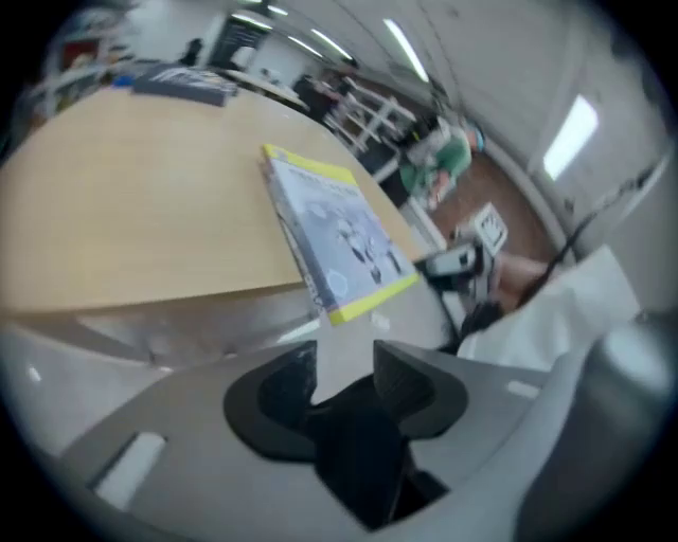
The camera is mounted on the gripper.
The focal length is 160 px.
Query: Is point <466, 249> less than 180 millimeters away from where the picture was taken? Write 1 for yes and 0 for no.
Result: 0
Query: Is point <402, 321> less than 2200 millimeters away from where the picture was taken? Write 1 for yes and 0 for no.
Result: 1
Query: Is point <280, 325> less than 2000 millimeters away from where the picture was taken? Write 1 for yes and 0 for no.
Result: 1
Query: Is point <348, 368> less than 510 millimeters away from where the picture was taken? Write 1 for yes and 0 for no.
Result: 0
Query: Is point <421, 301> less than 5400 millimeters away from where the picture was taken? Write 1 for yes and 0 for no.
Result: 1
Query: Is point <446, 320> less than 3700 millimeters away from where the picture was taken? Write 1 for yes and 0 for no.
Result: 1
